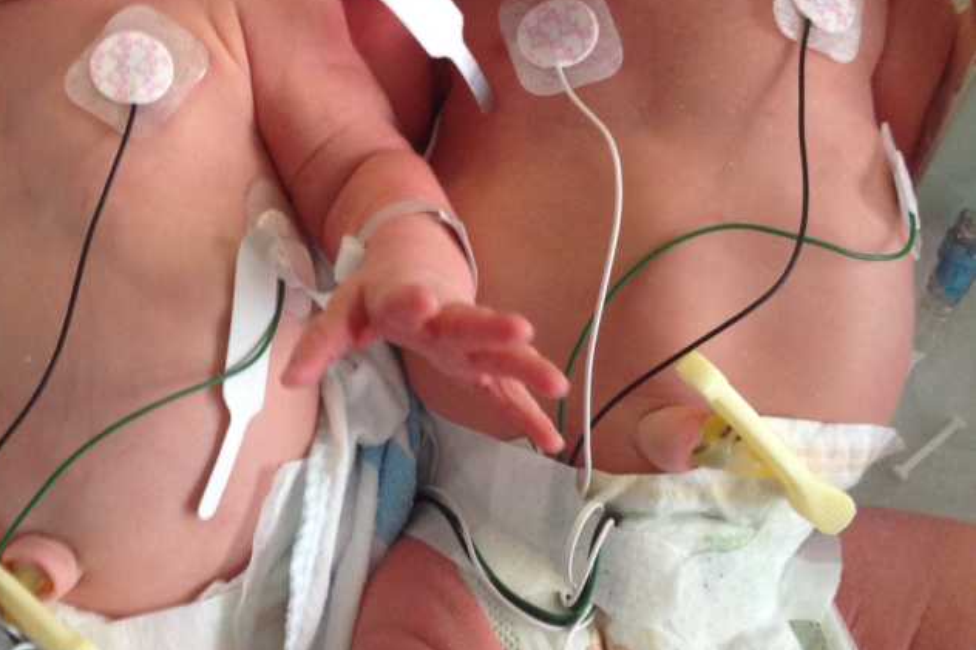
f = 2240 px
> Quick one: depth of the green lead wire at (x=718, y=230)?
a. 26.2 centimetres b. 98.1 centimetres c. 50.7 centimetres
c
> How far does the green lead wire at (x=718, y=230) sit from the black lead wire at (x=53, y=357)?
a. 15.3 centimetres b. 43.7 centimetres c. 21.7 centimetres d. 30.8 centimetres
a
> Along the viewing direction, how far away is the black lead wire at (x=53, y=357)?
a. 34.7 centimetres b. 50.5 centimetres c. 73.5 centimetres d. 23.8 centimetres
b
